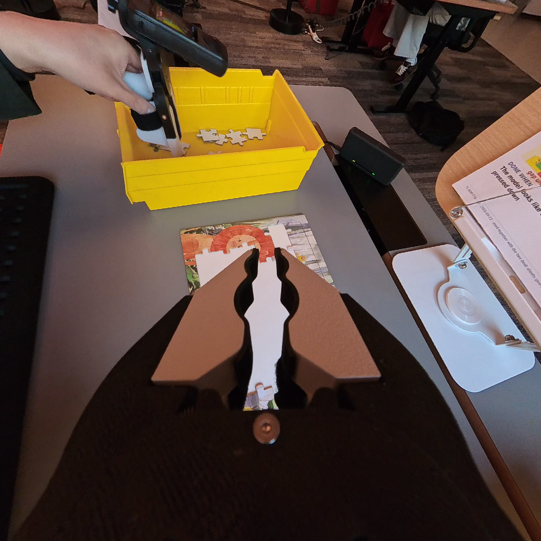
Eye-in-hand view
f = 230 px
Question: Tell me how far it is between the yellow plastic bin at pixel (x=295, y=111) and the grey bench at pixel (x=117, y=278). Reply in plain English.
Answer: The grey bench at pixel (x=117, y=278) lies at a distance from the yellow plastic bin at pixel (x=295, y=111) of about 38.9 cm.

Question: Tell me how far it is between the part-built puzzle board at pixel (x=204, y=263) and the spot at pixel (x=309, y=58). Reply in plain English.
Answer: The spot at pixel (x=309, y=58) lies at a distance from the part-built puzzle board at pixel (x=204, y=263) of about 287.9 cm.

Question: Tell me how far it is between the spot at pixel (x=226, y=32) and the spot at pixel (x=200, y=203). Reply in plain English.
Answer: The spot at pixel (x=200, y=203) lies at a distance from the spot at pixel (x=226, y=32) of about 287.7 cm.

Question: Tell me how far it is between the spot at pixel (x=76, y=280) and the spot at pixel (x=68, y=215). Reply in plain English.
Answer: The spot at pixel (x=68, y=215) lies at a distance from the spot at pixel (x=76, y=280) of about 11.1 cm.

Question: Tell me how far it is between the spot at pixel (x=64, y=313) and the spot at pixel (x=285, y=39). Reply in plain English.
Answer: The spot at pixel (x=285, y=39) lies at a distance from the spot at pixel (x=64, y=313) of about 324.0 cm.

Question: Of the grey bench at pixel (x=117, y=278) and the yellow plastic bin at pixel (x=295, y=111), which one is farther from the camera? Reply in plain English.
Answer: Between the yellow plastic bin at pixel (x=295, y=111) and the grey bench at pixel (x=117, y=278), the object deeper in the scene is the yellow plastic bin.

